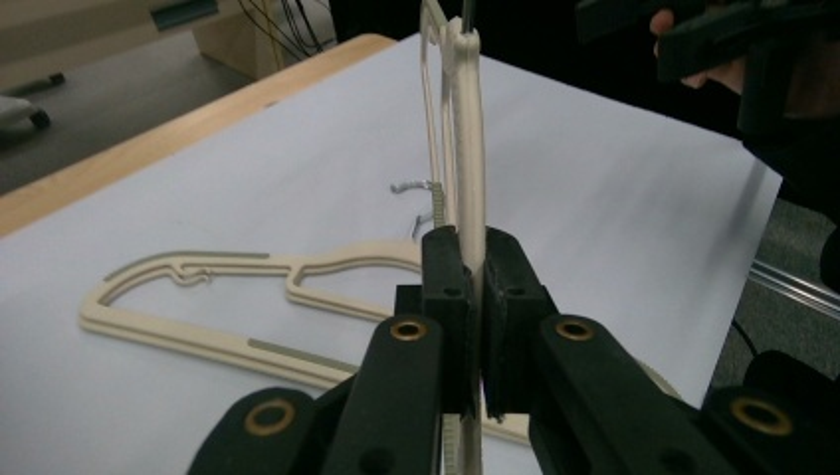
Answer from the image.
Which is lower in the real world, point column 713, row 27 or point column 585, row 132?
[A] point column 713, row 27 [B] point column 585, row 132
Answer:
[B]
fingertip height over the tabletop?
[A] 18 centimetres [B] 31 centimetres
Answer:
[A]
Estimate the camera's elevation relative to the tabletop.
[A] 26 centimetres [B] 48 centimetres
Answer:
[A]
